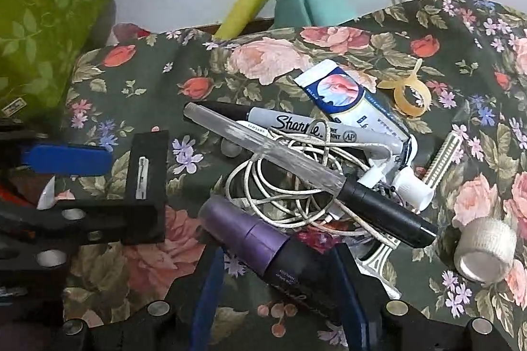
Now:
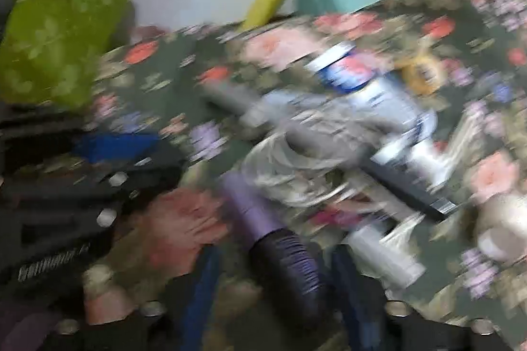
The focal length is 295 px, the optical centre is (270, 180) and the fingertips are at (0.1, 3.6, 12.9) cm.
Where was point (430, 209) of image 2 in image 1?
[413, 231]
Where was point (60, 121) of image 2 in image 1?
[21, 130]
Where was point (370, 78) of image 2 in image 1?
[357, 98]
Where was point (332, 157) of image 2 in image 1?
[319, 179]
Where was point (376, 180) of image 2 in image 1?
[362, 202]
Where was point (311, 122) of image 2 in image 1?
[297, 143]
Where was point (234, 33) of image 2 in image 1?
[219, 41]
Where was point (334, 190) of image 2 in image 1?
[320, 211]
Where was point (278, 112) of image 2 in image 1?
[263, 131]
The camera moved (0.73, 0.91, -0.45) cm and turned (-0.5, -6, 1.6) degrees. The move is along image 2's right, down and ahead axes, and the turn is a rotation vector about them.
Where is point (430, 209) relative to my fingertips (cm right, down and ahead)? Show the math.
Same point in image 1: (413, 231)
Lens distortion: large, but it mostly cancels out here
Corrected for the turn = (413, 231) rotated by (0.5, 6, -1.6) degrees = (455, 227)
Shift in x = 455 - 430 = 25 px
Pixels from centre = 455 - 270 = 185 px
Depth = (focal length * move right - pixels from centre * move ahead) / shift = (295 * 0.73 - 185 * (-0.45)) / 25 = (215.35 - (-83.25)) / 25 = 298.6 / 25 = 11.9 cm
Right of the camera ≈ 7.2 cm
Down from the camera ≈ 1.3 cm
From the fingertips = (right, down, depth) - fingertips = (7.2, 1.3, 11.9) - (0.1, 3.6, 12.9) = (7.1, -2.3, -1.0) cm
Between the fingers? no
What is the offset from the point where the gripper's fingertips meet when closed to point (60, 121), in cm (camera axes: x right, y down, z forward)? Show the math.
Same point in image 1: (21, 130)
Lens distortion: too large to triangulate
Depth by eye ≈ 13.7 cm
Right of the camera ≈ -12.1 cm
Down from the camera ≈ -3.4 cm
From the fingertips = (right, down, depth) - fingertips = (-12.1, -3.4, 13.7) - (0.1, 3.6, 12.9) = (-12.2, -7.0, 0.8) cm
Between the fingers? no
